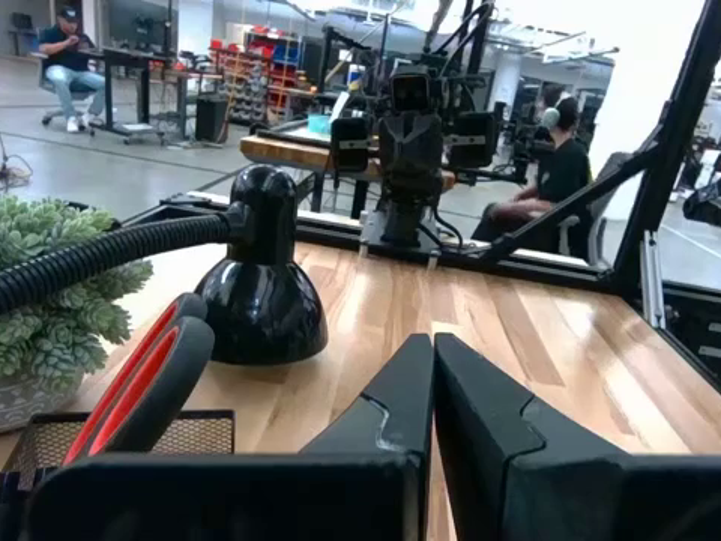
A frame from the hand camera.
The surface at x=209, y=45 — depth?
(A) 253.1 centimeters
(B) 520.2 centimeters
(C) 1069.5 centimeters

B

Work out how far the surface at x=217, y=352 is from the camera's viewpoint.
(A) 39.4 centimeters
(B) 70.9 centimeters

A

Less than 100 centimeters from the camera: is that where the surface at x=343, y=335 is?
(A) Yes
(B) No

A

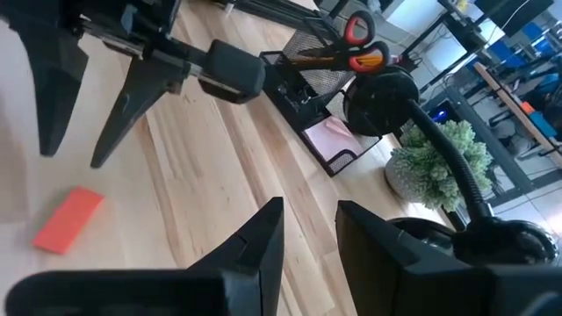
The surface at x=324, y=290 — depth?
(A) 7.3 centimeters
(B) 18.2 centimeters
(C) 28.9 centimeters
(D) 11.5 centimeters

C

Work out how far the surface at x=348, y=104 is from the camera's viewpoint.
(A) 22.2 centimeters
(B) 46.1 centimeters

B

Less than 50 centimeters from the camera: is that where the surface at x=153, y=233 is?
(A) No
(B) Yes

B

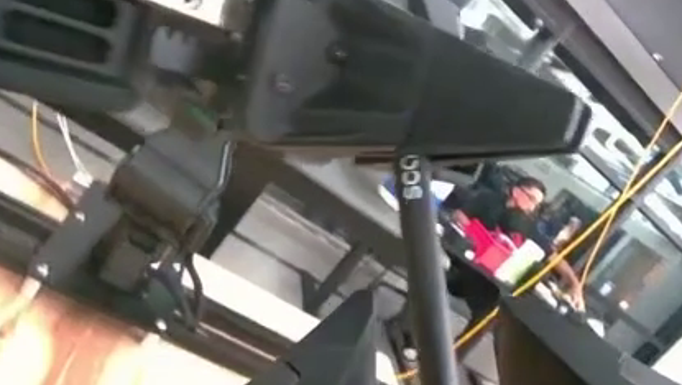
The surface at x=258, y=273 — depth?
(A) 123.2 centimeters
(B) 243.9 centimeters
(C) 482.6 centimeters

B

Work out how far the surface at x=360, y=382 is from the camera's viewpoint.
(A) 5.3 centimeters
(B) 12.4 centimeters
(C) 18.9 centimeters
(D) 8.1 centimeters

D

Less than 800 centimeters from the camera: is that where the surface at x=626, y=27 is?
(A) Yes
(B) No

A

